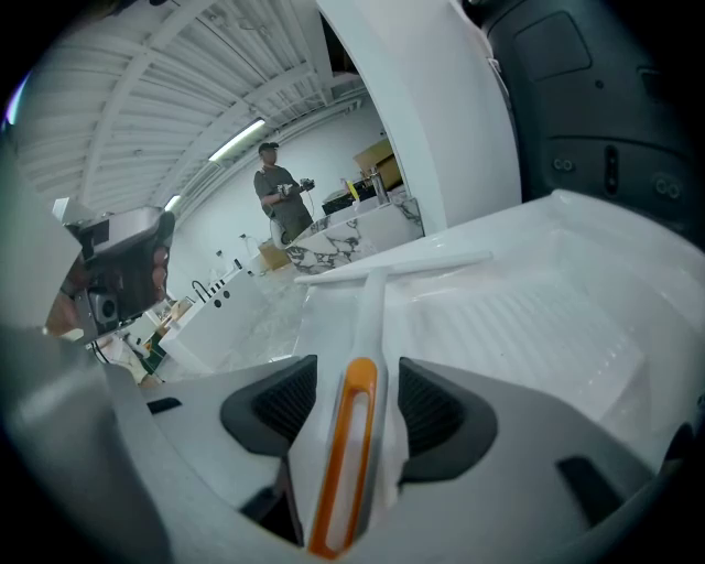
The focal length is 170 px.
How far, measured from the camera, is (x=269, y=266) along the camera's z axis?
12.015ft

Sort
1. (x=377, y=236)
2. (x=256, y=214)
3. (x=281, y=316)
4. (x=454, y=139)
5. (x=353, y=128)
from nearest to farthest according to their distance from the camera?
(x=454, y=139) → (x=377, y=236) → (x=281, y=316) → (x=353, y=128) → (x=256, y=214)

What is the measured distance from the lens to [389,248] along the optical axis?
0.534 m

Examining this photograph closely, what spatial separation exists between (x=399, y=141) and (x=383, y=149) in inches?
48.28

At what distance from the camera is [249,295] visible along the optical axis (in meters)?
2.230

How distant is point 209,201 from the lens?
10.515 ft

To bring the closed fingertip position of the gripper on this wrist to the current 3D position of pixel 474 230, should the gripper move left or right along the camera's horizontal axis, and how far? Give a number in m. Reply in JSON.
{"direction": "right", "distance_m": 0.166}

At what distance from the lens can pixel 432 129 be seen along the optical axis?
23.5cm

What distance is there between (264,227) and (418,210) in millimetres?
4004

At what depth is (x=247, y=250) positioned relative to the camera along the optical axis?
383.7 centimetres

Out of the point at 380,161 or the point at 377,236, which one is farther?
the point at 380,161

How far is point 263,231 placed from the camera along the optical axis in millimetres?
3639

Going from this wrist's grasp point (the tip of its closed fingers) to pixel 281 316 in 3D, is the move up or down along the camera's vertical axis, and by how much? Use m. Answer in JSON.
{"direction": "down", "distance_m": 0.445}

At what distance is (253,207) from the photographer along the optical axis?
336.4cm

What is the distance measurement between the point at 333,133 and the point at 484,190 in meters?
3.687

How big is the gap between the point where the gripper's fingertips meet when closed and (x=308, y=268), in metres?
0.505

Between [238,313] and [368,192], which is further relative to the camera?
[238,313]

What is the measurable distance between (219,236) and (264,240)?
4.521 feet

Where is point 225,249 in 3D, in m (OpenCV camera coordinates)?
(-3.451, -0.754, 3.798)

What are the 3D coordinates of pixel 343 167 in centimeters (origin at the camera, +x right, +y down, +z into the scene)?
(-21.9, -222.4, 302.5)

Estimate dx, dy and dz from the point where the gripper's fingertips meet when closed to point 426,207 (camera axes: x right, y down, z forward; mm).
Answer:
(200, -239, 297)

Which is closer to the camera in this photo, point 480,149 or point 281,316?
point 480,149

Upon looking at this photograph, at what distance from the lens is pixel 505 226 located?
6.72 inches

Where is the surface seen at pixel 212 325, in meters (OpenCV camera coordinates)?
(-1.716, 0.581, 1.619)

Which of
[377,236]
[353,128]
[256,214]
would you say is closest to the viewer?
[377,236]

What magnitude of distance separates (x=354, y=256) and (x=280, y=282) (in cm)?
272.8

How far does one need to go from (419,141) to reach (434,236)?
0.778 feet
